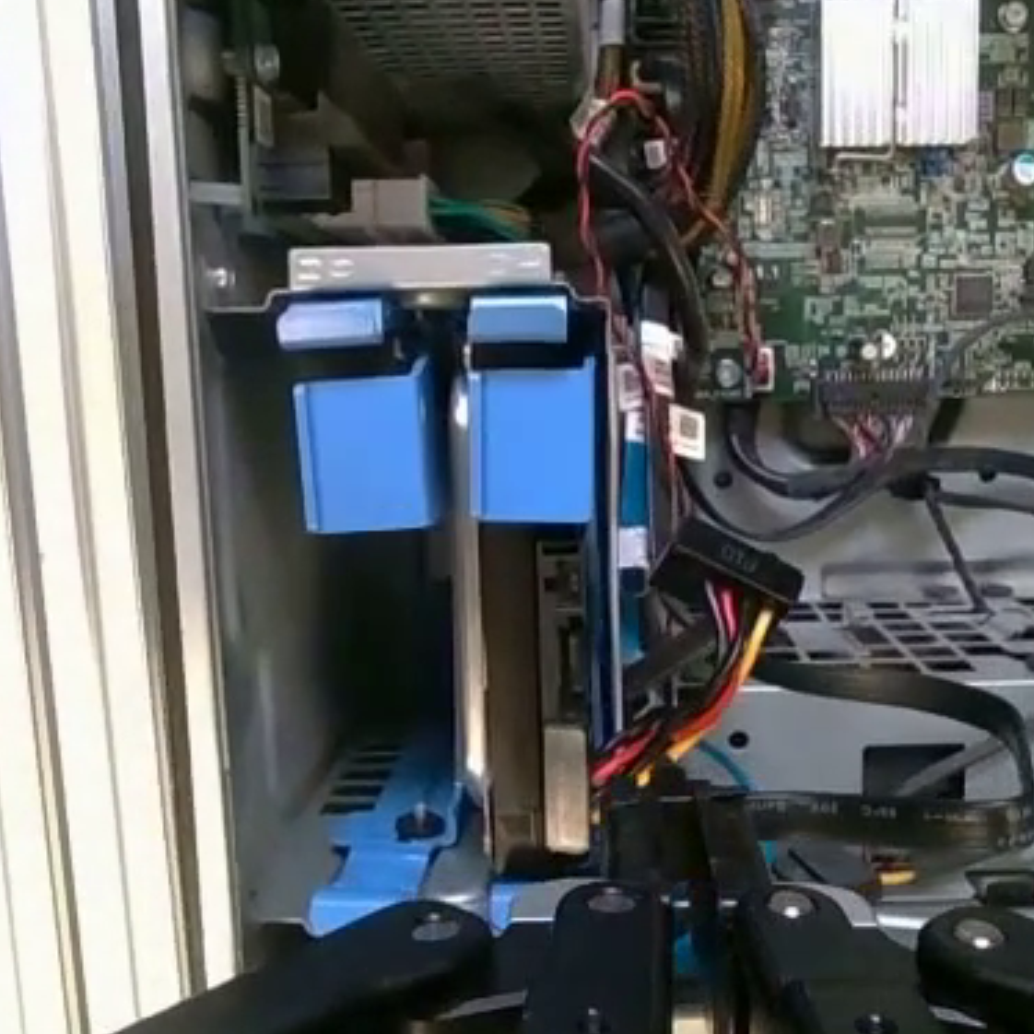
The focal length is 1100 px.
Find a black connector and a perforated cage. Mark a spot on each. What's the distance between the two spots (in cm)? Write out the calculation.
Black connector: at (703, 554), depth: about 18.5 cm
Perforated cage: at (468, 4), depth: about 21.6 cm
Difference in the image plane: about 11.6 cm
Depth difference = 21.6 - 18.5 = 3.1 cm
Total distance = sqrt(difference in the image plane^2 + depth difference^2) = sqrt(11.6^2 + 3.1^2) = 12.0 cm
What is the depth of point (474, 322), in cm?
18.0
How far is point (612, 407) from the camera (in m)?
0.193
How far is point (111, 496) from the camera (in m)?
0.346
